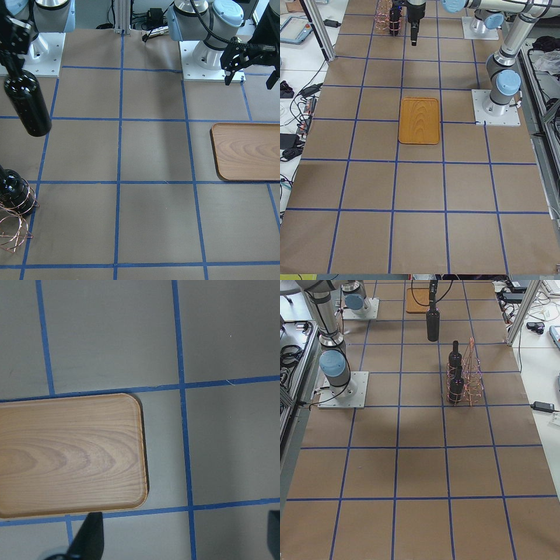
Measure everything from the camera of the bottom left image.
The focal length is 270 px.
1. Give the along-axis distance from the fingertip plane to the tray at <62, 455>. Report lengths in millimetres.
Approx. 352 mm
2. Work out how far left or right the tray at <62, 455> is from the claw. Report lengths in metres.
0.206 m left
